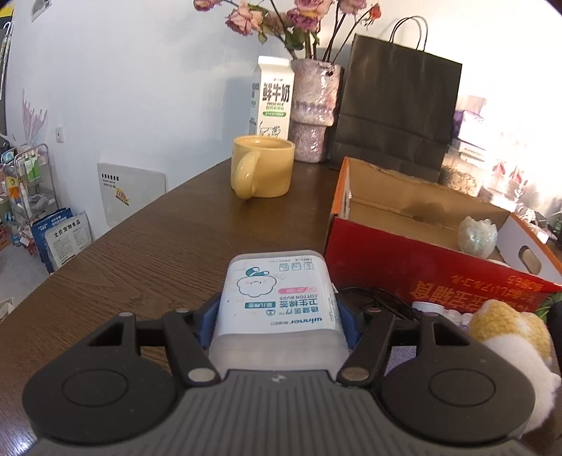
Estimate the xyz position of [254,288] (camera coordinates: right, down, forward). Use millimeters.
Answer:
(-12, 26, 123)

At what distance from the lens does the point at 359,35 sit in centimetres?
42.8

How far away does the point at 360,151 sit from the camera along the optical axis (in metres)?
0.543

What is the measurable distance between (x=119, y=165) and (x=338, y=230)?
102.2 centimetres

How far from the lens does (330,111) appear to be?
0.526 m

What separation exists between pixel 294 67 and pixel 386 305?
51.5 centimetres

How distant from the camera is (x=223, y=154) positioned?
0.765 metres

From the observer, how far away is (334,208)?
0.211 meters

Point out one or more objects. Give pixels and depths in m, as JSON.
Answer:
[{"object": "cotton-bud box", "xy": [278, 298], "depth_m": 0.117}]

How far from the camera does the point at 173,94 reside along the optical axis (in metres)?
0.710

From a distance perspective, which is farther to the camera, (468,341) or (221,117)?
(221,117)

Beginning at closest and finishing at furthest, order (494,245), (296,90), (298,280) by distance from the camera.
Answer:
(298,280), (494,245), (296,90)

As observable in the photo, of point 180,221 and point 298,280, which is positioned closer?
point 298,280

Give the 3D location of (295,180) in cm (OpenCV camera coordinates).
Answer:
(3.1, -9.8, 47.5)

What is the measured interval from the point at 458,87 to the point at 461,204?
0.277 metres

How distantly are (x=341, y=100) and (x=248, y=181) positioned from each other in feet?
1.137

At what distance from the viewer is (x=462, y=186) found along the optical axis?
49.0 cm

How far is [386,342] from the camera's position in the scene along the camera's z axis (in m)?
0.074
